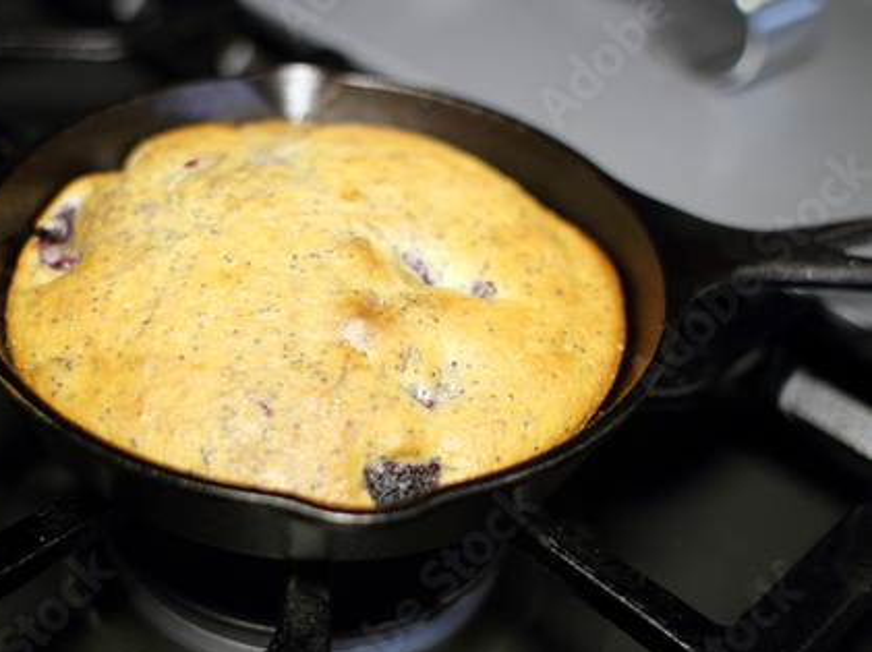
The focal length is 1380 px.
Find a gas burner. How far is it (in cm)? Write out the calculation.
Location: (253, 593)
Edges: (125, 588), (473, 613)
Span in the image = √((473 − 125)² + (613 − 588)²) = 349 px
Physical span ≈ 10.6 cm
Distance from the camera = focal length × physical span / span in the image = 1380 × 10.6 / 349 = 41.9 cm
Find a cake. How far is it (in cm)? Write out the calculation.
Location: (313, 311)
Edges: (11, 286), (624, 336)
Span in the image = √((624 − 11)² + (336 − 286)²) = 615 px
Physical span ≈ 19.4 cm
Distance from the camera = focal length × physical span / span in the image = 1380 × 19.4 / 615 = 43.5 cm
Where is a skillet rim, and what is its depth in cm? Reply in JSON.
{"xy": [253, 493], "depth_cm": 35.5}
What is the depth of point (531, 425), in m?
0.421
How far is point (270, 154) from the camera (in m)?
0.504
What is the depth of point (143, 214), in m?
0.470
